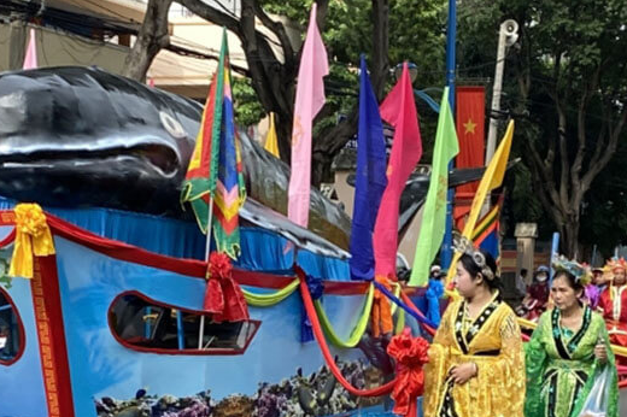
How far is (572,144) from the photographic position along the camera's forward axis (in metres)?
30.3

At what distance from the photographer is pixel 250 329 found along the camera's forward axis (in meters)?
8.26

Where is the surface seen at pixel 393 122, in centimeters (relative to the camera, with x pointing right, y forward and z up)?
(67, 1025, 72)

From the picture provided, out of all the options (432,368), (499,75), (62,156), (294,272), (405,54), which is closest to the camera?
(432,368)

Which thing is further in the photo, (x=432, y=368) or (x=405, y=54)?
(x=405, y=54)

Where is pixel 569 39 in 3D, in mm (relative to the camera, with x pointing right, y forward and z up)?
(5518, 26360, 3648)

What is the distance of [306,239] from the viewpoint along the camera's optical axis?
9050 mm

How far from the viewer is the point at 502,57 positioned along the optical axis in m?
22.1

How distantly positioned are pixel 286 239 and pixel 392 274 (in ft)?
4.72

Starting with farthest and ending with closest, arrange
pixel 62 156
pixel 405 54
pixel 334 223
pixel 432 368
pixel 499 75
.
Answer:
pixel 405 54, pixel 499 75, pixel 334 223, pixel 62 156, pixel 432 368

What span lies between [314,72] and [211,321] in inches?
103

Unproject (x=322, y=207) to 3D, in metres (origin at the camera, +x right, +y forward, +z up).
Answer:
(0.08, 10.23, 0.00)

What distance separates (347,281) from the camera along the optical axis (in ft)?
31.3

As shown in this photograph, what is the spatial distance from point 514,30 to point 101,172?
17.0 metres

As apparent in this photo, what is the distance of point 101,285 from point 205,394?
1.11m

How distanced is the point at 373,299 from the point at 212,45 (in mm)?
25027

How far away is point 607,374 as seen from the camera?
6.85m

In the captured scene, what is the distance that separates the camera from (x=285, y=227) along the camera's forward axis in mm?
8846

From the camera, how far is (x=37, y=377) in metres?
7.12

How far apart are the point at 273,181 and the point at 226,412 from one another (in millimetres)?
2083

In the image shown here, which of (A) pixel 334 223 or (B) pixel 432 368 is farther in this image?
(A) pixel 334 223

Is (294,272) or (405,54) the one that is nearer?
(294,272)

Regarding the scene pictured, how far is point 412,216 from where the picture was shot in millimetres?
12524
